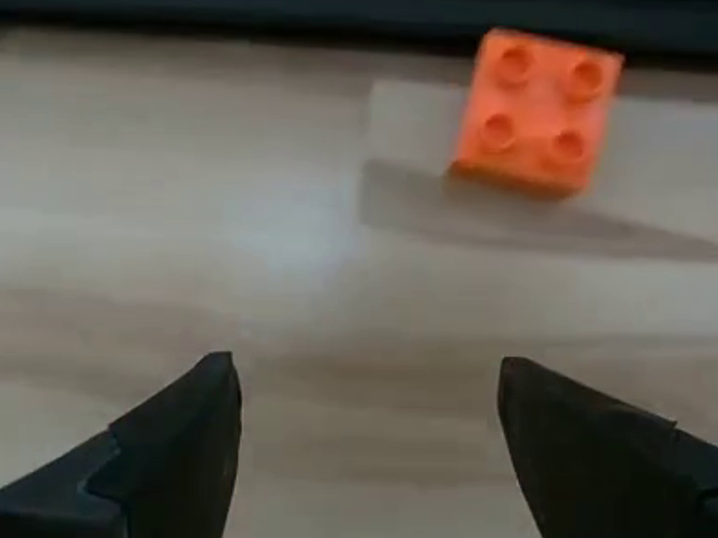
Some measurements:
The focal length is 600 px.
More than 7 cm between the camera and the point at 539,200? Format: JSON
Answer:
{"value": true}
how far is it the point at 121,456 to the orange square block @ 535,112
Use cm. Format: JSON
Answer:
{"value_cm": 12.1}
Say which is more distant from the camera: the orange square block @ 535,112 or the point at 121,456. Format: JSON
Answer:
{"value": "orange square block @ 535,112"}
How much distance lies between the point at 26,465 and the point at 484,363, point to point (cm)? Format: JSON
Answer:
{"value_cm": 13.7}
Checking: how far is the point at 279,235 from the point at 539,200 (cm)? Format: JSON
Answer:
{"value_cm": 7.2}
For this image, determine the depth of the point at 26,465. Use cm. Format: JSON
Answer:
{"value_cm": 16.9}
Depth to the point at 475,88, please. Use cm. Format: JSON
Answer:
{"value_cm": 14.8}
